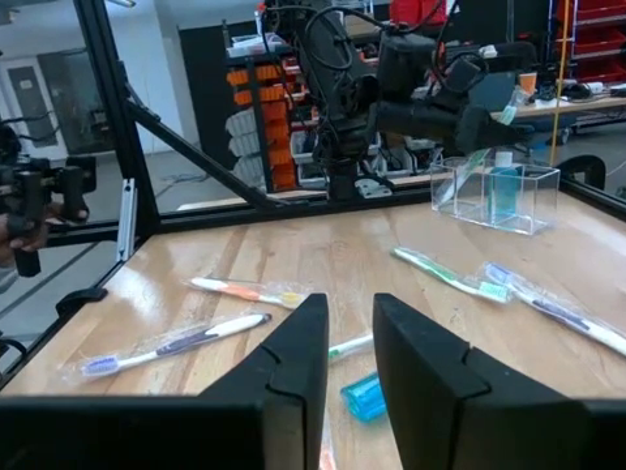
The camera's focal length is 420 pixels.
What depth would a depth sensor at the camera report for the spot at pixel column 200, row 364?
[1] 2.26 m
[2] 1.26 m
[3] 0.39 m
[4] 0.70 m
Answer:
3
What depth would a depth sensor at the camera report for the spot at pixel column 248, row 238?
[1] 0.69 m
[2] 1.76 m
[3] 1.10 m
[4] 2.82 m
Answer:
1
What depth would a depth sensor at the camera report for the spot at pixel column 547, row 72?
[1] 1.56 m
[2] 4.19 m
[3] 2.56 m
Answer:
3
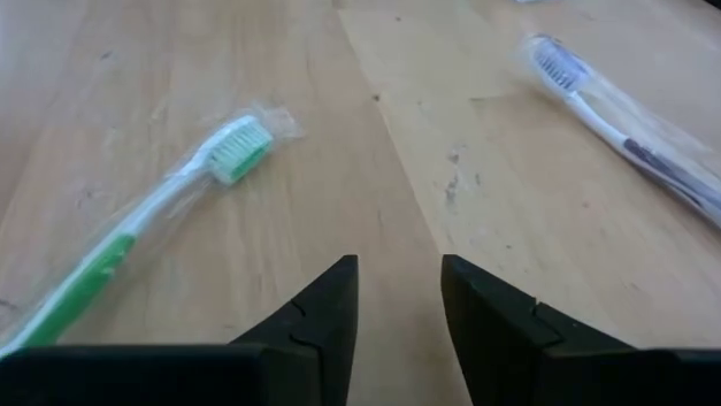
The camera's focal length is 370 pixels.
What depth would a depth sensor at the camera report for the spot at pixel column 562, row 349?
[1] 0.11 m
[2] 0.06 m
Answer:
2
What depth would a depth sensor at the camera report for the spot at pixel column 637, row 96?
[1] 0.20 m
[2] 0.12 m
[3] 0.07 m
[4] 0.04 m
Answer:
1
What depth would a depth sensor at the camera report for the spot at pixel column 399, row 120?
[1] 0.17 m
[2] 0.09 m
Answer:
1
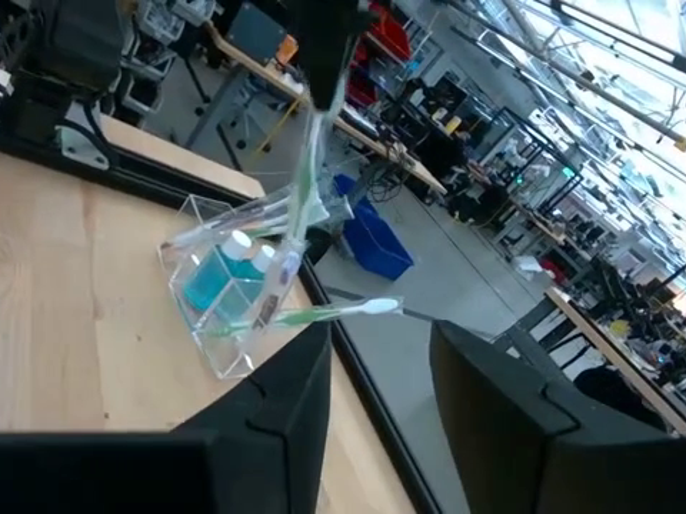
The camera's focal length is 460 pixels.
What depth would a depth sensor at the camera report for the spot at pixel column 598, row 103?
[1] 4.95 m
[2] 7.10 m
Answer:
1
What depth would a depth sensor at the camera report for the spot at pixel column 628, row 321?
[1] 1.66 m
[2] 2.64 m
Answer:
2
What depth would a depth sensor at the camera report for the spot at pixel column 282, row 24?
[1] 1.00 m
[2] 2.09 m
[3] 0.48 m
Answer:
2
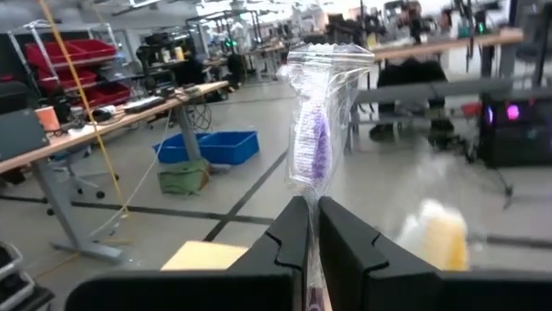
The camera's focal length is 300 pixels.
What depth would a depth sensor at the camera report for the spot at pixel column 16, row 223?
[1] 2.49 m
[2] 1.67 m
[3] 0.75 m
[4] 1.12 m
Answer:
1
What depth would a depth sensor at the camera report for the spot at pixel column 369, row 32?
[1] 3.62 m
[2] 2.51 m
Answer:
2
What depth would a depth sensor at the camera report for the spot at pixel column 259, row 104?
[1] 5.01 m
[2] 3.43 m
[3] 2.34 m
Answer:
1
